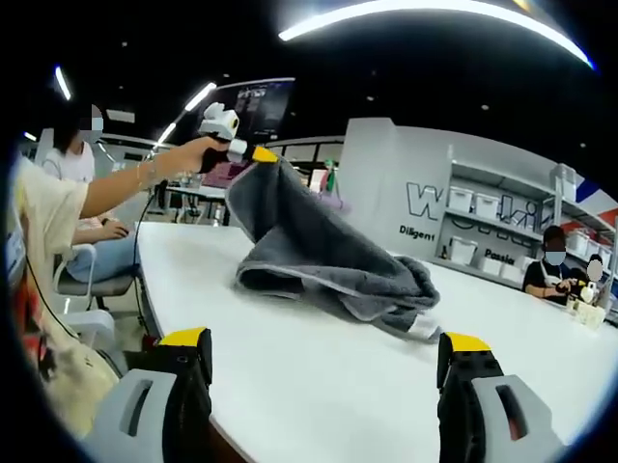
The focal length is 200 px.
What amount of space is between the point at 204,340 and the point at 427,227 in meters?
2.901

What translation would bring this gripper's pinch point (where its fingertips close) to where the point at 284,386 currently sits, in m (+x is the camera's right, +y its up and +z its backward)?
(-0.040, -0.057, 0.000)

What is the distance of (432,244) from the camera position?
251.1 centimetres

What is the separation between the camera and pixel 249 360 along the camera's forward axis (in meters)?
0.148

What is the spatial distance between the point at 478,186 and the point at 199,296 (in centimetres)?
301.8

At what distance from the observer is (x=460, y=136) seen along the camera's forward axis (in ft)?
7.189

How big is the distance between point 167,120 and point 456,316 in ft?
20.103

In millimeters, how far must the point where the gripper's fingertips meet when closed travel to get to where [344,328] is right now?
125

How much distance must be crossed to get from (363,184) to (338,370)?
301.2cm

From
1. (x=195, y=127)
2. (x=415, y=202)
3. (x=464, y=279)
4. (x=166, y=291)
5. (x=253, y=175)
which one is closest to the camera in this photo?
(x=166, y=291)

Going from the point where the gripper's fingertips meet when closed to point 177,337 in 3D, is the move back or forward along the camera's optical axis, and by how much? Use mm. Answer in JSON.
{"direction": "back", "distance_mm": 47}

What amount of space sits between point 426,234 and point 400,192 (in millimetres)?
710

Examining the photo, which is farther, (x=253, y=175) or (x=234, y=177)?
(x=234, y=177)

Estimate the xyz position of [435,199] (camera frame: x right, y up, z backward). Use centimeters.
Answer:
(156.9, 58.8, -247.9)

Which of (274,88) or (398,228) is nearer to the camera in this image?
(274,88)

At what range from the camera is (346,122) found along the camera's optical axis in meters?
3.328

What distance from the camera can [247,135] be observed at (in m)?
0.839

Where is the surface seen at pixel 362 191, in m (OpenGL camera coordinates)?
(0.614, 0.750, -2.956)

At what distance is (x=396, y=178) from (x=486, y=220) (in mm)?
1471

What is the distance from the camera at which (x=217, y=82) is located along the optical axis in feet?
6.960

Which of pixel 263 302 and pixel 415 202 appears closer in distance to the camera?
pixel 263 302

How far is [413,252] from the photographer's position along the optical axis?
8.714 ft

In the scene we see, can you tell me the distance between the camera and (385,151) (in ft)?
9.073

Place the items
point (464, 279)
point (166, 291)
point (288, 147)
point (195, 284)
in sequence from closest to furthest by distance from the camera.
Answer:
point (166, 291), point (195, 284), point (464, 279), point (288, 147)

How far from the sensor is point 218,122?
311mm

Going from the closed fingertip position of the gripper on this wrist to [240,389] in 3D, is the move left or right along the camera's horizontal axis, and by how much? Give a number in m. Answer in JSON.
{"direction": "left", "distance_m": 0.070}

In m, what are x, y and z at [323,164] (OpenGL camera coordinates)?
(0.053, 1.660, -4.180)
